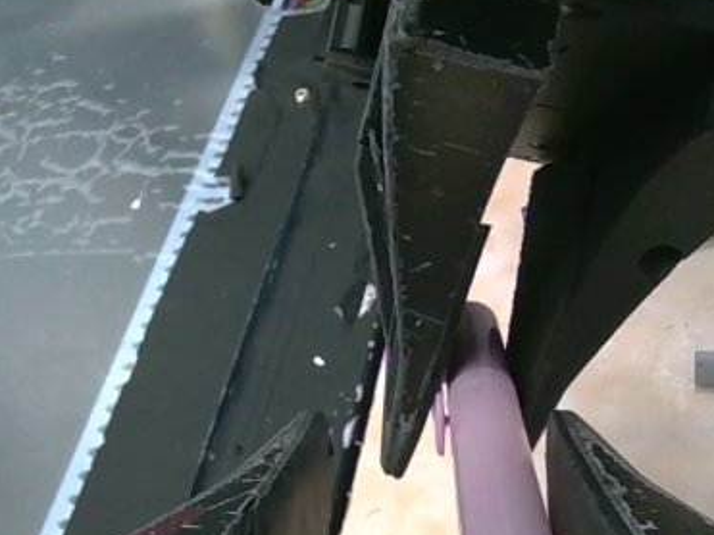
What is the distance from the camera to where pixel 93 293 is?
0.435 m

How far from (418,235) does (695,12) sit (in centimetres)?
5.8

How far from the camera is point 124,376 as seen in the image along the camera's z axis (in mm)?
395

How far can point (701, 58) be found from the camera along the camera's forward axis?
115 mm

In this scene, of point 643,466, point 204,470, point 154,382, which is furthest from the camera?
point 154,382

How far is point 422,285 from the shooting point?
153 mm

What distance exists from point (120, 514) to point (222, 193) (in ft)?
0.566

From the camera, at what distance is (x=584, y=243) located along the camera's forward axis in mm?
147

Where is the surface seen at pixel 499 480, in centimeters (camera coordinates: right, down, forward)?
(2.3, 3.5, 13.2)

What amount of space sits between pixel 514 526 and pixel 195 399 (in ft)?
0.888

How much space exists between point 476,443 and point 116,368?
0.943ft

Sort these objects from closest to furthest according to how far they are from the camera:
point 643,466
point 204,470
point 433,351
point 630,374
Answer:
point 433,351 < point 643,466 < point 630,374 < point 204,470

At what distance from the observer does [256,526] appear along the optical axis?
93 millimetres

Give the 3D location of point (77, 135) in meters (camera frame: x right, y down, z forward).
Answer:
(-0.163, -0.077, 0.523)

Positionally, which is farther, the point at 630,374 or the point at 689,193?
the point at 630,374

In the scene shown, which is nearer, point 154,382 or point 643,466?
point 643,466

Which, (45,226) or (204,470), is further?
(45,226)

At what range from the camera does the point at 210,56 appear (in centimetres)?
52.9

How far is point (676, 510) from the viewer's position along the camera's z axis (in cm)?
9.5

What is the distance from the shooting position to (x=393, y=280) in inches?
6.09

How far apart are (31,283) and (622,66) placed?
0.393 meters

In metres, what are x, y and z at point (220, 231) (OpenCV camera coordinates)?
(-0.066, -0.017, 0.430)

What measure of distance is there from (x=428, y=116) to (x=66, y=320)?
13.73 inches
